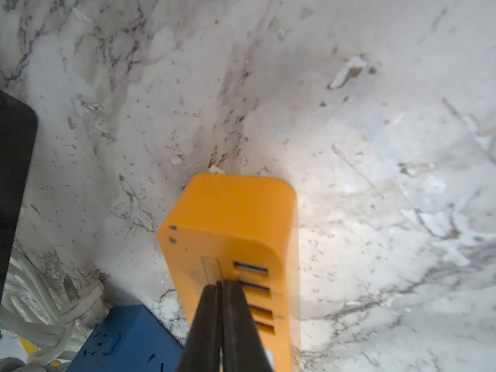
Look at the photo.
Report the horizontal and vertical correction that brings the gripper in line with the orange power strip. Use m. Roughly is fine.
0.00 m to the right, then 0.03 m up
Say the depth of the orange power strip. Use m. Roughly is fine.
0.08 m
